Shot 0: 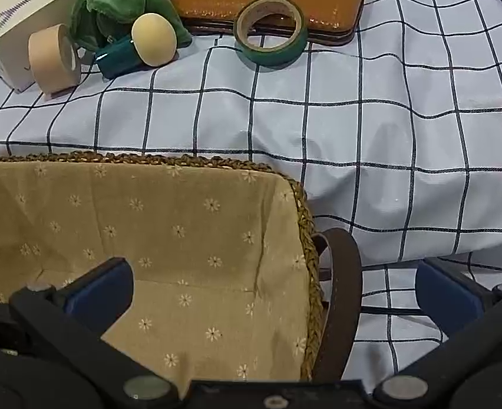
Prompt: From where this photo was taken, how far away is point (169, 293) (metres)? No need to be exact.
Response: 0.30 m

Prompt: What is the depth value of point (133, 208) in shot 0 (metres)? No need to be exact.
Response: 0.28 m

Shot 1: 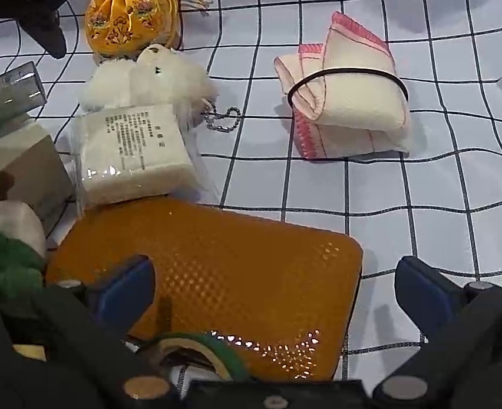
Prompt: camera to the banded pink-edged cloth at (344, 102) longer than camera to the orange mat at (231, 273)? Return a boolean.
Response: true

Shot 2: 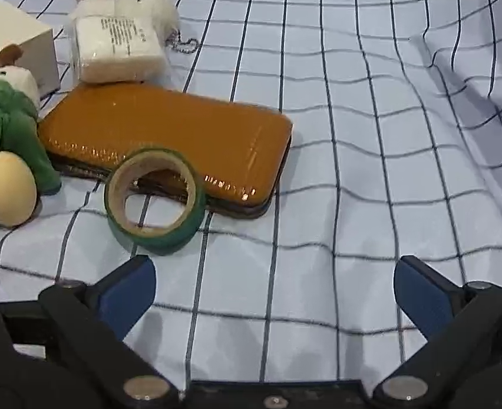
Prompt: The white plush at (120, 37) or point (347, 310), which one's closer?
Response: point (347, 310)

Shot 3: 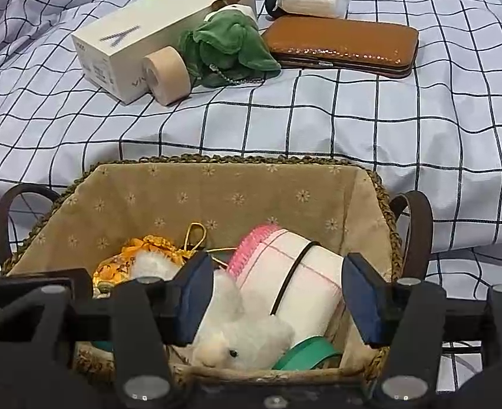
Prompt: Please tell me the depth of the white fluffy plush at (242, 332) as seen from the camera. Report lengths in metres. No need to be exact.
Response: 0.23 m

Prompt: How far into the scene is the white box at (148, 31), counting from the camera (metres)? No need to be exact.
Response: 0.38 m

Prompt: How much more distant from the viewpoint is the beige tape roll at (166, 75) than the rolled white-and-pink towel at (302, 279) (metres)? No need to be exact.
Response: 0.09 m

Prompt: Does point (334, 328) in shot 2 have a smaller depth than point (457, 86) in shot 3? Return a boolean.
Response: true

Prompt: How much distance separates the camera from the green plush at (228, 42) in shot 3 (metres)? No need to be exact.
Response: 0.36 m

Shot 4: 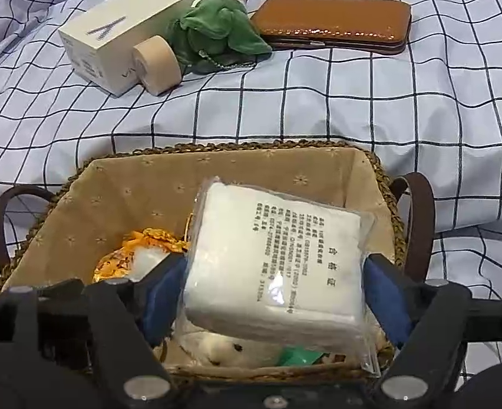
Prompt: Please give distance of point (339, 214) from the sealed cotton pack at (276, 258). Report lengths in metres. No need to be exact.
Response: 0.03 m

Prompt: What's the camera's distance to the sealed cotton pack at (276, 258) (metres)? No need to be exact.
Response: 0.13 m

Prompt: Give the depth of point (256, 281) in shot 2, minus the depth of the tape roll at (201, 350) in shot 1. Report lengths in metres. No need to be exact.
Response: 0.05 m

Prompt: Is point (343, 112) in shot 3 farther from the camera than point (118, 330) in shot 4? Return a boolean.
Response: true

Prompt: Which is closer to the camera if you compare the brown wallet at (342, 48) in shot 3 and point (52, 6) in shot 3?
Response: the brown wallet at (342, 48) in shot 3

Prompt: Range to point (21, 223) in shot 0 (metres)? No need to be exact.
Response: 0.29 m

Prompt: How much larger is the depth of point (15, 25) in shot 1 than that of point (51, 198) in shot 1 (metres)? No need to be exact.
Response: 0.11 m

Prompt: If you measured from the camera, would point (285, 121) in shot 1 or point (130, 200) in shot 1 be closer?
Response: point (130, 200) in shot 1

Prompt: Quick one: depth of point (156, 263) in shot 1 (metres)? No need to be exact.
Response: 0.20 m

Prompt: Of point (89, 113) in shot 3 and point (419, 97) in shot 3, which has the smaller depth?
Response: point (419, 97) in shot 3

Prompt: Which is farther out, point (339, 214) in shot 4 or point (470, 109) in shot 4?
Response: point (470, 109) in shot 4

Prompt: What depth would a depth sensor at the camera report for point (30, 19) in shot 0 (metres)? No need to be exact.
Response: 0.28 m

